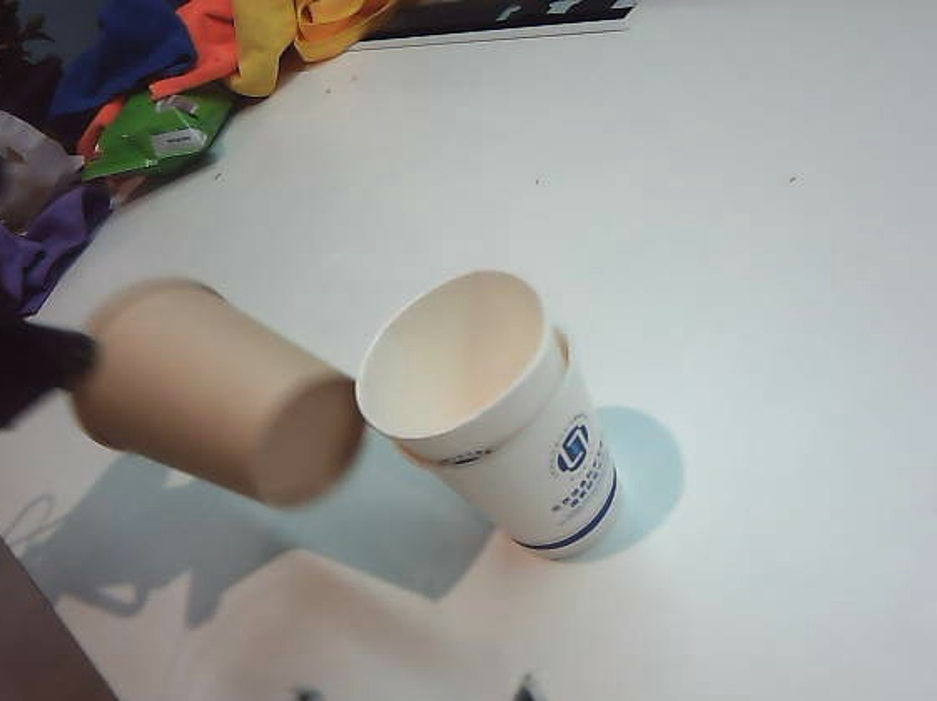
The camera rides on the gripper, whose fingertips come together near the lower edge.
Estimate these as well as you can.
The straight-line distance between the gripper tips and the inner white cup at (466, 363) is 0.203 m.
Measured from the fingertips, the brown cup at (194, 388) is 0.193 m away.
